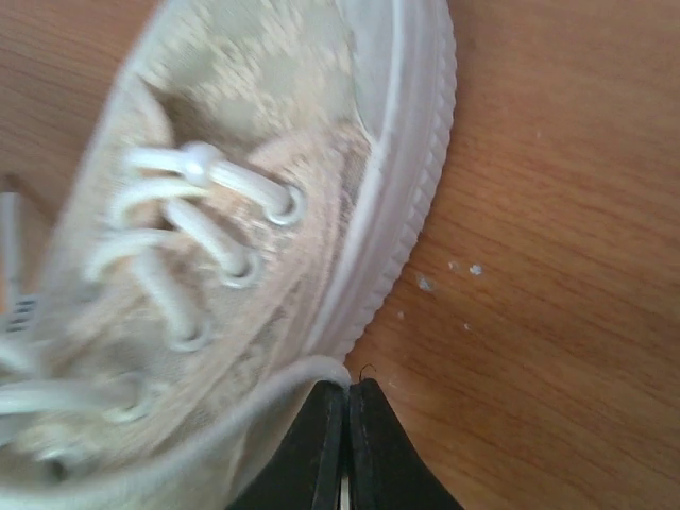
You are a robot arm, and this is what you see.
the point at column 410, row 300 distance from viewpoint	12.7 cm
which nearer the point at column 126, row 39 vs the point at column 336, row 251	The point at column 336, row 251
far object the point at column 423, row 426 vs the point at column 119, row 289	The point at column 423, row 426
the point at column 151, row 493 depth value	7.2 cm
